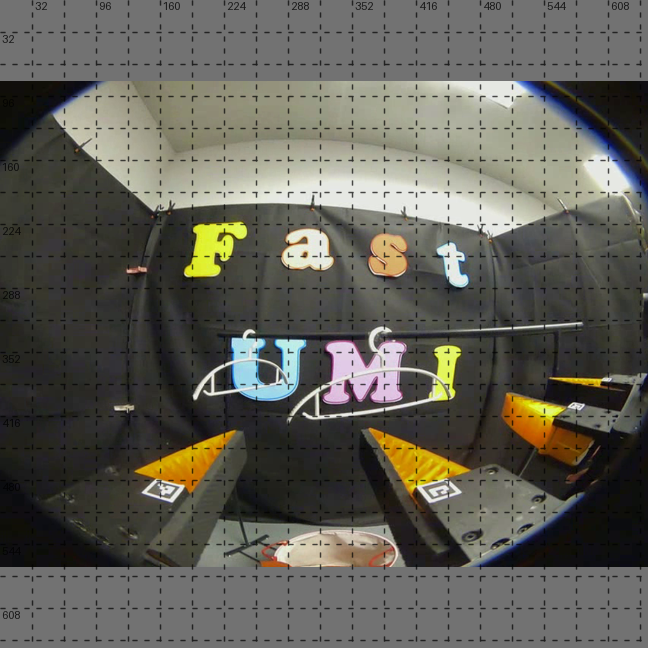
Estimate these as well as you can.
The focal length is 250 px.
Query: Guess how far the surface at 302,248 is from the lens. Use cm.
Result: about 108.1 cm
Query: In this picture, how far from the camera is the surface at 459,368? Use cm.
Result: about 105.6 cm
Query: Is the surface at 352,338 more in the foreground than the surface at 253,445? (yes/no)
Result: yes
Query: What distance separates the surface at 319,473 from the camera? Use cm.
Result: about 90.3 cm
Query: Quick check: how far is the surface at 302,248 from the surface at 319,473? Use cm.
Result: about 118.2 cm
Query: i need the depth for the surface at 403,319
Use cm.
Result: about 106.7 cm
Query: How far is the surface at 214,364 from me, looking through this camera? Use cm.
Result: about 93.6 cm
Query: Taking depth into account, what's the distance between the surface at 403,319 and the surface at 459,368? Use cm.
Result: about 41.8 cm
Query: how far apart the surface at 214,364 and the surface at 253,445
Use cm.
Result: about 43.4 cm
